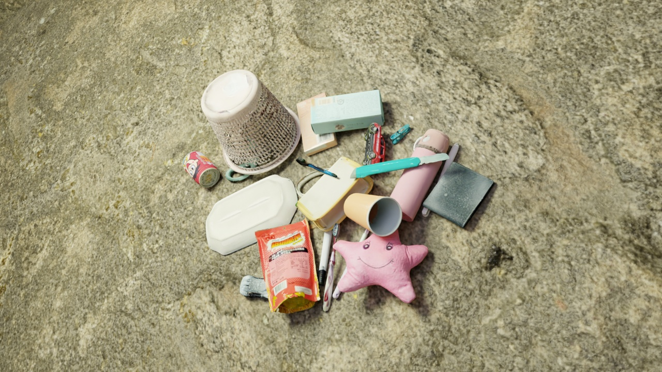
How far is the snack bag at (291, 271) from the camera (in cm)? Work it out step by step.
Opposite edges: (281, 226), (297, 311)
Actual span across the line of sight ~ 19.2 cm
Span in pixels = sqrt((297 - 281)**2 + (311 - 226)**2) = 86 px
Focal length ~ 470 px
Distance from the camera = focal length * actual span / span in pixels = 470 * 19.2 / 86 = 104.9 cm
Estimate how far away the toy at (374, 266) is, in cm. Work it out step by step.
Opposite edges: (333, 247), (428, 248)
Actual span across the line of sight ~ 19.0 cm
Span in pixels = sqrt((428 - 333)**2 + (248 - 247)**2) = 95 px
Distance from the camera = focal length * actual span / span in pixels = 470 * 19.0 / 95 = 94.0 cm
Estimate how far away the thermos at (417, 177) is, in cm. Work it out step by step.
Opposite edges: (443, 132), (402, 219)
Actual span across the line of sight ~ 20.3 cm
Span in pixels = sqrt((443 - 402)**2 + (219 - 132)**2) = 96 px
Distance from the camera = focal length * actual span / span in pixels = 470 * 20.3 / 96 = 99.4 cm
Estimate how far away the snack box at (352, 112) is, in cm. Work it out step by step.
Opposite edges: (310, 116), (382, 106)
Actual span across the line of sight ~ 17.5 cm
Span in pixels = sqrt((382 - 310)**2 + (116 - 106)**2) = 73 px
Distance from the camera = focal length * actual span / span in pixels = 470 * 17.5 / 73 = 112.7 cm
